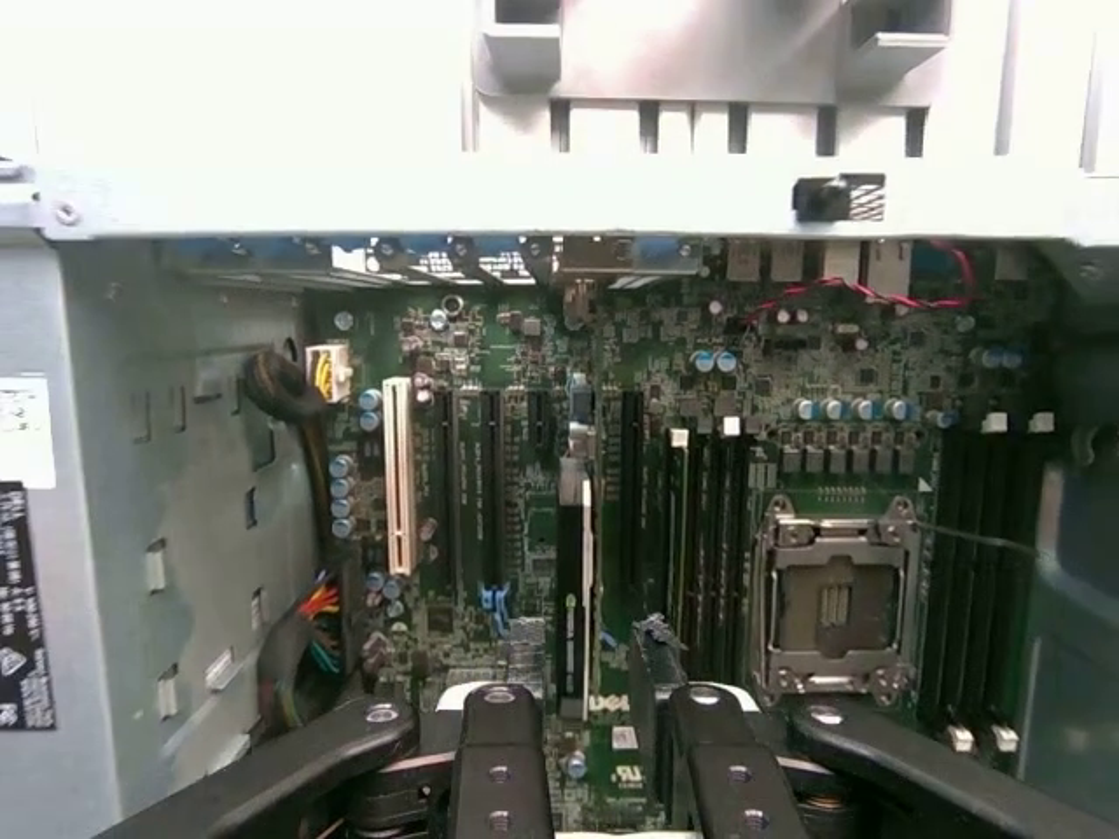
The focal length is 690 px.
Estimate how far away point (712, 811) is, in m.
0.075
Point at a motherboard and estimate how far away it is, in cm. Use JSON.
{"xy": [721, 450], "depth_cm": 30.2}
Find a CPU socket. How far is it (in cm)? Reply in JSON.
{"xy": [833, 621], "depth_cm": 31.8}
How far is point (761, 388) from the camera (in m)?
0.302
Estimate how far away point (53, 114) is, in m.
0.297
